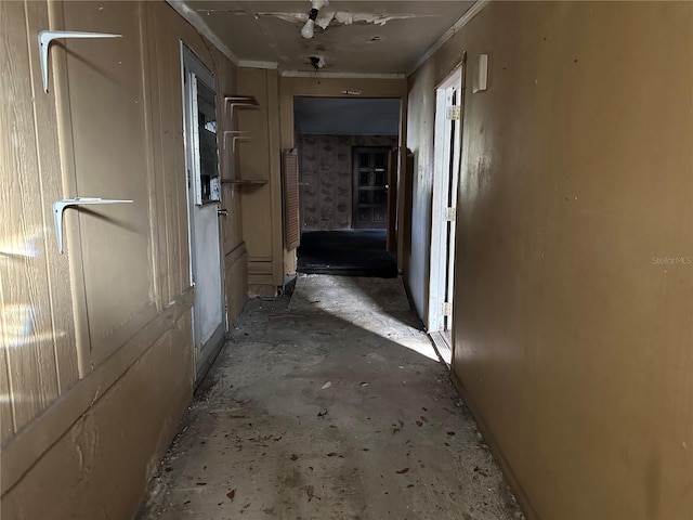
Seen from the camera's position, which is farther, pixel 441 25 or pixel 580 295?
pixel 441 25

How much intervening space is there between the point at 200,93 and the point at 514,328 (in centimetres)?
230

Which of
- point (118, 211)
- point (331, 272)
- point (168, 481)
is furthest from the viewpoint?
point (331, 272)

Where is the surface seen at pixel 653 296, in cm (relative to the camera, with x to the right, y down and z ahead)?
(67, 8, 105)

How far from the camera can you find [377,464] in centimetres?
216

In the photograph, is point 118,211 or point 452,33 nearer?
point 118,211

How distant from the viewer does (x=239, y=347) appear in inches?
142

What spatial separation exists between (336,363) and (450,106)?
6.61ft

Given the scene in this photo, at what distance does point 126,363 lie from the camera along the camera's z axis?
5.62ft

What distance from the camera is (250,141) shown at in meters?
4.75

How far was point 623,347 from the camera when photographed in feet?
3.81

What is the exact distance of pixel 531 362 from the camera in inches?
69.2

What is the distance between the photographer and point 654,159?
1044 mm

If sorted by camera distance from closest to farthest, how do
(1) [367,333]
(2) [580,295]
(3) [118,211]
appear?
(2) [580,295] → (3) [118,211] → (1) [367,333]

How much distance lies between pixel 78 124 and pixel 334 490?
64.2 inches

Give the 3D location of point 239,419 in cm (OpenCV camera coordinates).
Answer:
(-56, 84, 253)

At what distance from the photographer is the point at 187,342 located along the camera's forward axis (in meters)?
2.57

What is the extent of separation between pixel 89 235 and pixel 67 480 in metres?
0.69

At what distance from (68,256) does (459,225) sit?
6.92ft

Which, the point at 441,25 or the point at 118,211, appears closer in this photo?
the point at 118,211

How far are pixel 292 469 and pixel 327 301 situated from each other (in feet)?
8.82

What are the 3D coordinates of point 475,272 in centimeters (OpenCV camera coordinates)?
(68, 7, 255)

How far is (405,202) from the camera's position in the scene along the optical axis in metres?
5.03
